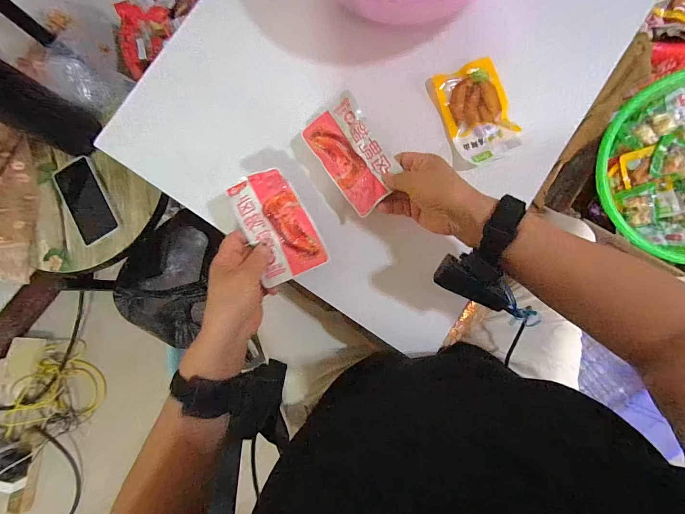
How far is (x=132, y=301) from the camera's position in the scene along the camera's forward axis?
1.873ft

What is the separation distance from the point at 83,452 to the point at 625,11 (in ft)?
4.93

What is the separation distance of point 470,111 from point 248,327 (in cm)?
38.0

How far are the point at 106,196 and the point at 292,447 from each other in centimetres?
53.4

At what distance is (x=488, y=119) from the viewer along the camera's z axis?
1.379ft

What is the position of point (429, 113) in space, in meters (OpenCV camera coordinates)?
(0.116, -0.190, 0.438)

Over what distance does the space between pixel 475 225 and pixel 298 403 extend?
0.33 metres

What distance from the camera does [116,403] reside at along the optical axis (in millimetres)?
1040

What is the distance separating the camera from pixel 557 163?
0.43 m

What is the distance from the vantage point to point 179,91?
0.47 m

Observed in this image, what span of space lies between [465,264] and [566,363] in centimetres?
28.5

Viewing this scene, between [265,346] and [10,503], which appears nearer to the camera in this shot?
[265,346]

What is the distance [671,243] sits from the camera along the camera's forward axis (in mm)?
640

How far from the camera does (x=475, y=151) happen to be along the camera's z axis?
0.42 metres

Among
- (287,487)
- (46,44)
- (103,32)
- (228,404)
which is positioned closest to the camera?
(228,404)

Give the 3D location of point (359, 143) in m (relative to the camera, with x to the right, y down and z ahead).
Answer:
(0.019, -0.133, 0.387)

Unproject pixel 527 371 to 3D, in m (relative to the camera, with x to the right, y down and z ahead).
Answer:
(0.253, 0.156, 0.451)

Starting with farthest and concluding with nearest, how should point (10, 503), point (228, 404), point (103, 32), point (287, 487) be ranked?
point (10, 503)
point (103, 32)
point (287, 487)
point (228, 404)

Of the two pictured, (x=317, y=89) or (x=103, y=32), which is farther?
(x=103, y=32)

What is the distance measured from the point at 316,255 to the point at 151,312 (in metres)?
0.39

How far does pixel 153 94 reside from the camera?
18.54 inches

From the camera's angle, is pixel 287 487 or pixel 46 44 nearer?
pixel 287 487

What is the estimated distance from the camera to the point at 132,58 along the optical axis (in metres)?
0.65
